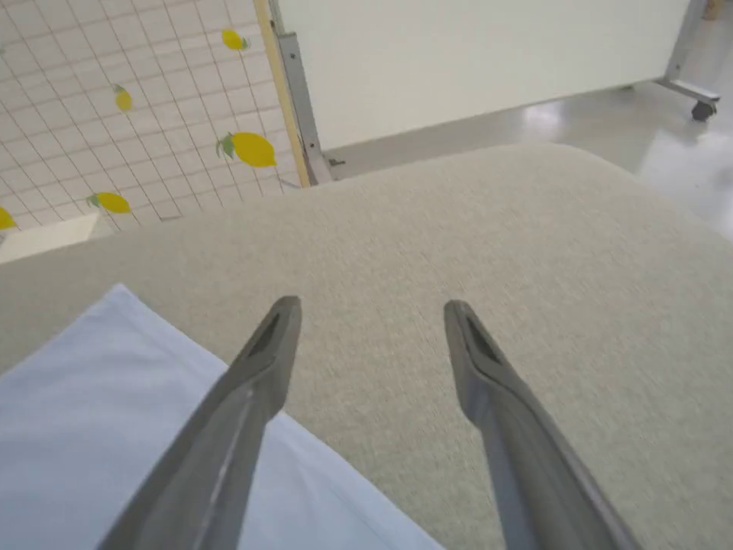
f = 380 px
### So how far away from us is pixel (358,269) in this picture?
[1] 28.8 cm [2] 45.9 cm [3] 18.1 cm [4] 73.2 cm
[1] 28.8 cm

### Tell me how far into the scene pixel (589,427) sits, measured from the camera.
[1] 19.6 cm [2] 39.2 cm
[1] 19.6 cm

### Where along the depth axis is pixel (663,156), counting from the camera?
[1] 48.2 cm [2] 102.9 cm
[2] 102.9 cm

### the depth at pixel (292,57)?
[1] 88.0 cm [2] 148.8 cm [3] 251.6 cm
[1] 88.0 cm

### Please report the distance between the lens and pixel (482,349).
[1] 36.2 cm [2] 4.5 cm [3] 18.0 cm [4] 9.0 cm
[4] 9.0 cm

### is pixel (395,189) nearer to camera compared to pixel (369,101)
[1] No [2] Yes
[2] Yes

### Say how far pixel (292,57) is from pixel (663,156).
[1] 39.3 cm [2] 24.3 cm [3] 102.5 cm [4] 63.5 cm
[3] 102.5 cm

